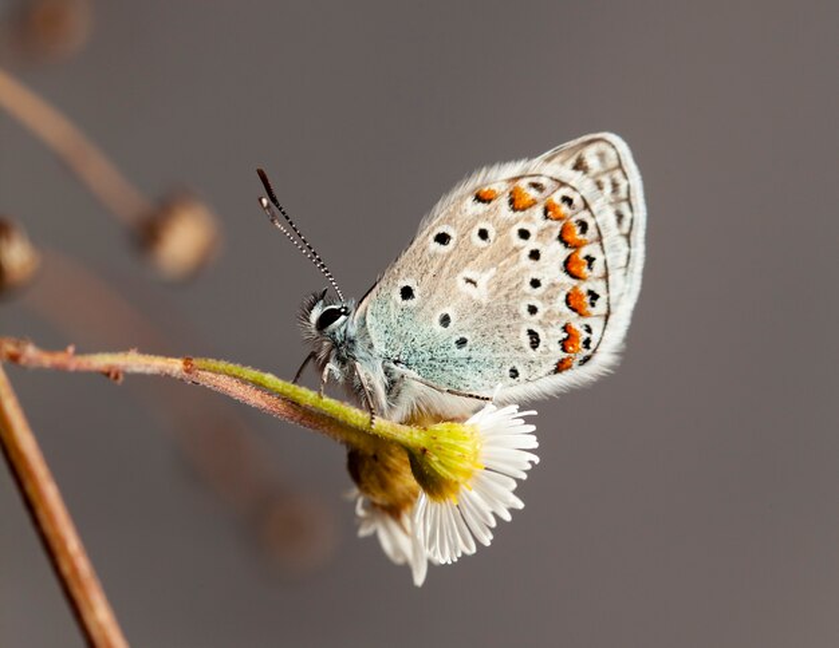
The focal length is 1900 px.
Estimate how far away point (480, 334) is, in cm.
9.1
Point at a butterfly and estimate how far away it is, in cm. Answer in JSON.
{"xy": [492, 288], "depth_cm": 9.0}
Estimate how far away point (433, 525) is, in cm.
8.5
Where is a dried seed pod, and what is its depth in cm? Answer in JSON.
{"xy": [178, 236], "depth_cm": 9.8}
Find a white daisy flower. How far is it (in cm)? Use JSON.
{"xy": [460, 500], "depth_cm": 8.5}
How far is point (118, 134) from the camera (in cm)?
14.1
